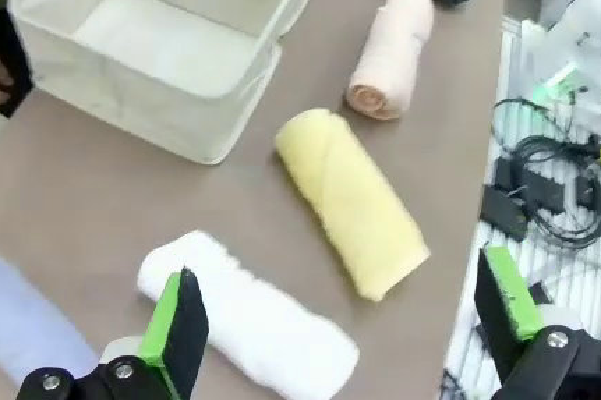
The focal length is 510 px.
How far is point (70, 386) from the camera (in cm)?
9.0
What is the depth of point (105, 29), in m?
0.663
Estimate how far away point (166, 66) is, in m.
0.651
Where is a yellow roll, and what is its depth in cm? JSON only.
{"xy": [373, 232], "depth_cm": 51.0}
